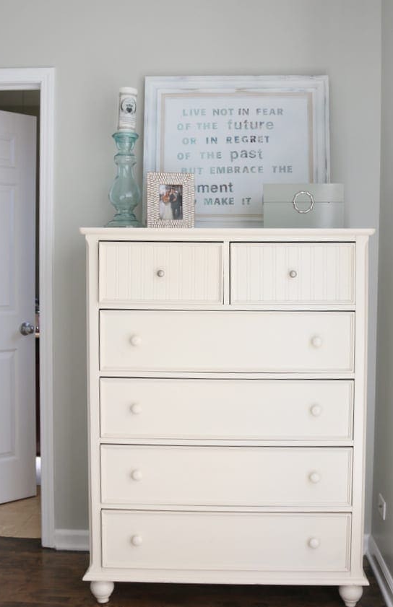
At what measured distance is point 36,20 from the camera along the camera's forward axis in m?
2.62

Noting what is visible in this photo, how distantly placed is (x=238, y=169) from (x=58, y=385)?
126cm

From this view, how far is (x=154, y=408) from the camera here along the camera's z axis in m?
2.16

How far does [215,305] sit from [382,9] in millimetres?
1496

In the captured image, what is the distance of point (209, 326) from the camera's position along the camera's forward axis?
2.14m

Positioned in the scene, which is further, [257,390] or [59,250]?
[59,250]

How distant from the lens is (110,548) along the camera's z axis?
220cm

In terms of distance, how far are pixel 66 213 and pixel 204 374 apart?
104 cm

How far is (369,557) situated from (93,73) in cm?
245

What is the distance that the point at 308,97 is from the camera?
2579 mm

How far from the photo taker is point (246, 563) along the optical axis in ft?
7.12

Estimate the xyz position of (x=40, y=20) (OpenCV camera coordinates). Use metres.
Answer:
(-0.69, -1.25, 2.62)

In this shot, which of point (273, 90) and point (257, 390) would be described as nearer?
point (257, 390)

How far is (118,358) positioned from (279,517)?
83 cm

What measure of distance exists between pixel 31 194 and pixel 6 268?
1.43 ft

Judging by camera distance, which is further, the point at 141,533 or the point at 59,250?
the point at 59,250

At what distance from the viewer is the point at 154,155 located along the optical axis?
260cm

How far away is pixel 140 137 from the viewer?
263cm

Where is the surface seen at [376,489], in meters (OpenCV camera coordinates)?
(0.79, 0.81, 2.58)

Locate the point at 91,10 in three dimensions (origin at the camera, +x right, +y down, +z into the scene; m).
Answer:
(-0.46, -1.29, 2.61)

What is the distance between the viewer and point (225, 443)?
2.15 m
